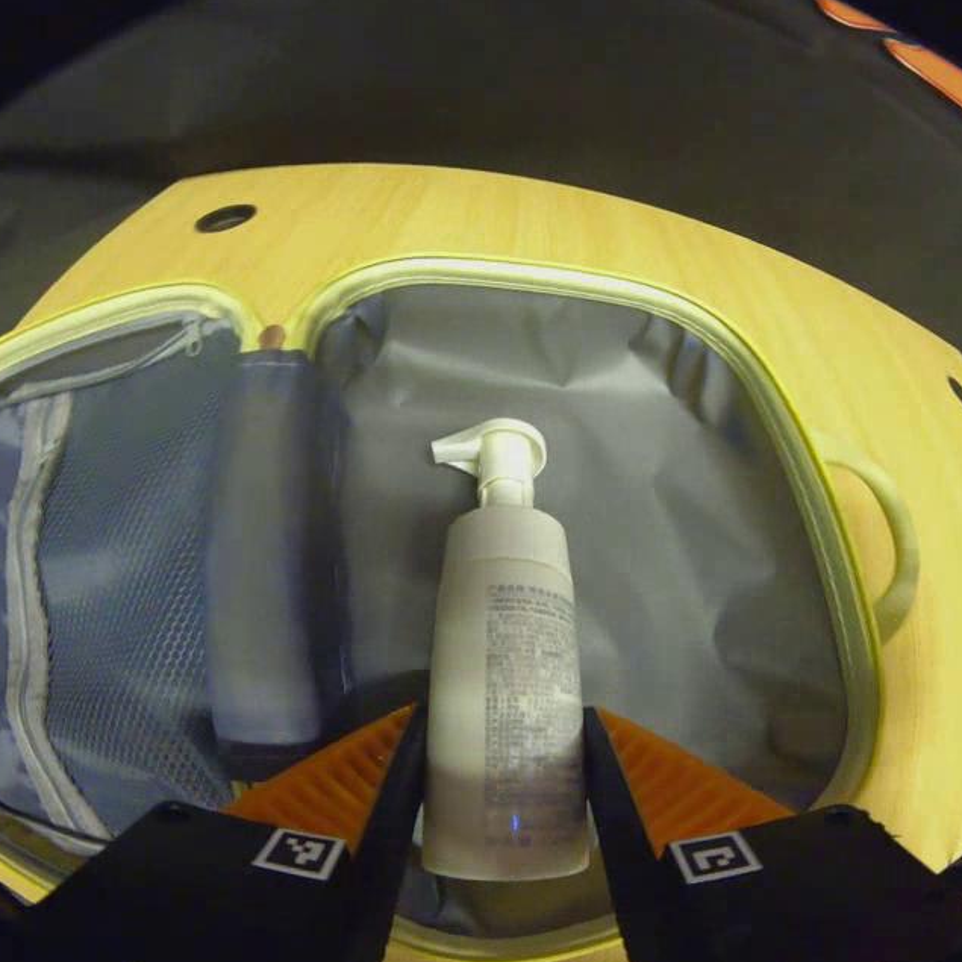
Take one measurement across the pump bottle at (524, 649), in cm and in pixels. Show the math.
Real span ~ 4.3 cm
Edges: (432, 649), (577, 649)
Apparent span = 577 - 432 = 145 px
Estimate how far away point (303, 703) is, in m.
0.118
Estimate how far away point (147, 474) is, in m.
0.154
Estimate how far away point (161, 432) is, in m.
0.162
